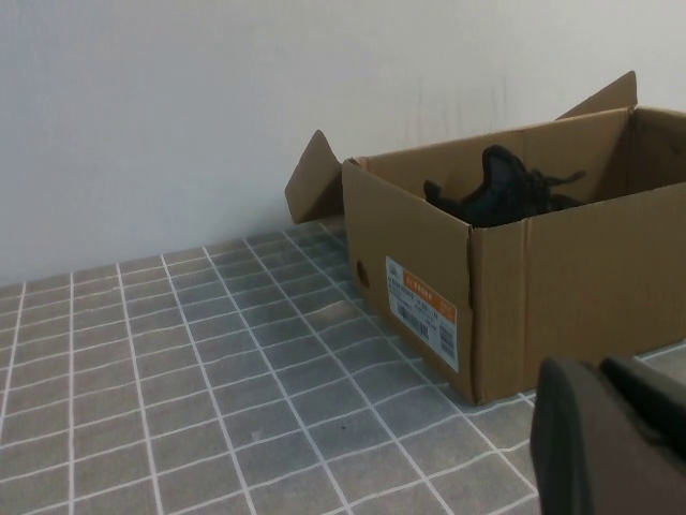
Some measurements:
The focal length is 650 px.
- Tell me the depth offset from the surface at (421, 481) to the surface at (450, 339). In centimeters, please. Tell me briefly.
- by 6.0 cm
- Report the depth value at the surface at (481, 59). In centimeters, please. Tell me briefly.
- Maybe 80.8 cm.
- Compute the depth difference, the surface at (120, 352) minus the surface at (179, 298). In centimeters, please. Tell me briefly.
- Just about -9.0 cm.
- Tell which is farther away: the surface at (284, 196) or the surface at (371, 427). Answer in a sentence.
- It would be the surface at (284, 196).
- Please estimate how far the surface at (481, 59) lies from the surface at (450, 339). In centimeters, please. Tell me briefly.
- About 49.4 cm apart.
